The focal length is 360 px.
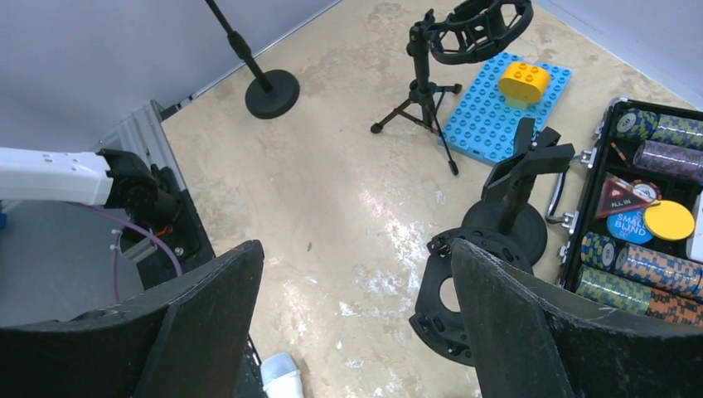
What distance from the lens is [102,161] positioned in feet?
1.65

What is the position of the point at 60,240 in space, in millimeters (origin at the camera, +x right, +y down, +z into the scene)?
(-566, 70, 675)

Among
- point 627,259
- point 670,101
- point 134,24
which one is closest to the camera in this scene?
point 627,259

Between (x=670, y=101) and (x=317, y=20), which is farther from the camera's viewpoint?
(x=317, y=20)

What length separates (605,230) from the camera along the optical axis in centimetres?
45.2

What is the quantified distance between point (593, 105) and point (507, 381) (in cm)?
57.2

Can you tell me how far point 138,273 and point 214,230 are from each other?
14.7 cm

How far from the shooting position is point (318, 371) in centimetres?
48.1

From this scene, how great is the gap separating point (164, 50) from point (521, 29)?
26.65 inches

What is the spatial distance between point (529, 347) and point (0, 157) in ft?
1.84

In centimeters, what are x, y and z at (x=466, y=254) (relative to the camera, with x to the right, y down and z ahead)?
(4.0, 1.9, 13.2)

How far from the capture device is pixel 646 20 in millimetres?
516

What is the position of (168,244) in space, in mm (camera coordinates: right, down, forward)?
(-324, 69, 611)

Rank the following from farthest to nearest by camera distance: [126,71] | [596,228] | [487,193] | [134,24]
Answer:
[126,71] > [134,24] > [596,228] > [487,193]

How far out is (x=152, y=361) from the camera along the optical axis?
74mm

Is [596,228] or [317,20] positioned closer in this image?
[596,228]

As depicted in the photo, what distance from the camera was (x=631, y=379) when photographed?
56 millimetres

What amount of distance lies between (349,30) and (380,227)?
42.8 centimetres

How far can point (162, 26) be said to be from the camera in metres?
0.67

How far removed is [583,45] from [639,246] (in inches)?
13.93

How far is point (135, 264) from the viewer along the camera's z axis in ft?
2.01

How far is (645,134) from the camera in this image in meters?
0.47
